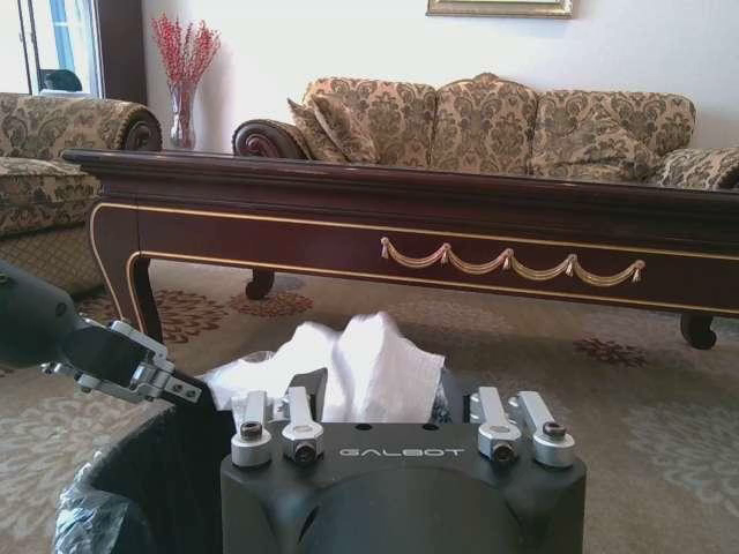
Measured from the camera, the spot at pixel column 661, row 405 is 1.071 m away.
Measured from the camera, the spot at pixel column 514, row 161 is 2.377 m away.
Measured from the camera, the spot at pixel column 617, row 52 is 2.465 m away.
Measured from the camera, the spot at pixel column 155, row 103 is 2.965 m away.
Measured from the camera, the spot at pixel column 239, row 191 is 0.844 m away.
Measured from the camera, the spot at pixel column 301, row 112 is 2.096 m away.
